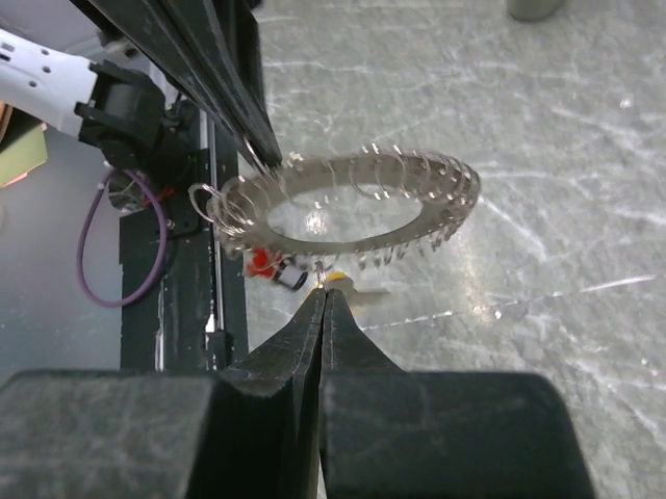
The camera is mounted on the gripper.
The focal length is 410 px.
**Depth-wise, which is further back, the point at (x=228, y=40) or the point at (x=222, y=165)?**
point at (x=222, y=165)

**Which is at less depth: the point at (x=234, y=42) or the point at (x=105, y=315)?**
point at (x=234, y=42)

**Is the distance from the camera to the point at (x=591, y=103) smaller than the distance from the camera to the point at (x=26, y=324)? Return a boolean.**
true

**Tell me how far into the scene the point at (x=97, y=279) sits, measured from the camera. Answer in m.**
0.506

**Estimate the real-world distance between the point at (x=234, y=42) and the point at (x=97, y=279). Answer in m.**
0.449

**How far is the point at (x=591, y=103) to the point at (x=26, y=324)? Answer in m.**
0.712

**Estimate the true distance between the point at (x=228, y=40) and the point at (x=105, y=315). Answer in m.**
0.437

